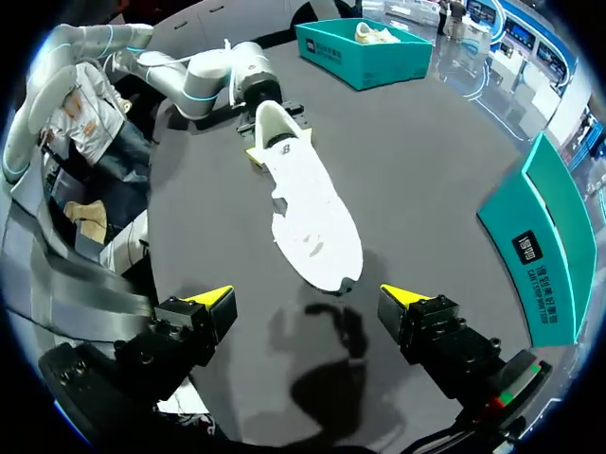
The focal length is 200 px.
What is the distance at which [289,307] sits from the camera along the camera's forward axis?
267mm

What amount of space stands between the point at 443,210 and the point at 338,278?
226mm

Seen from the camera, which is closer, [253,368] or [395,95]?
[253,368]

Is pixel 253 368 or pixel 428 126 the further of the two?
pixel 428 126

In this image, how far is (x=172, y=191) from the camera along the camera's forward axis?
38.8 cm

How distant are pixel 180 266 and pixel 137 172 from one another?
6.406 ft

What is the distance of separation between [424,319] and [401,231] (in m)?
0.24

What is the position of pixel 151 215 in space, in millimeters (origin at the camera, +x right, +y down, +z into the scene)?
(-374, -6, 374)

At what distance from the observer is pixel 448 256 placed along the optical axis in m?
0.26

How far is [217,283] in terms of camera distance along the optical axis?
0.965 feet

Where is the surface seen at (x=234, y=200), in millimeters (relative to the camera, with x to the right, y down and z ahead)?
(-134, -31, 350)

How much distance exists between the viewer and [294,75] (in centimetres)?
51.7

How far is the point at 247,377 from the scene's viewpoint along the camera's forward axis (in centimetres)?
22.7

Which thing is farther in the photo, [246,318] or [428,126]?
[428,126]

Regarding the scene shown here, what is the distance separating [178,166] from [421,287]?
0.57 m

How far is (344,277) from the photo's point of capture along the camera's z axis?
0.720 feet

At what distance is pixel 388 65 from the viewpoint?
388mm

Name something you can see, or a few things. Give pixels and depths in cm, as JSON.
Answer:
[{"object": "shoe", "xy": [309, 203], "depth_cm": 23.2}]
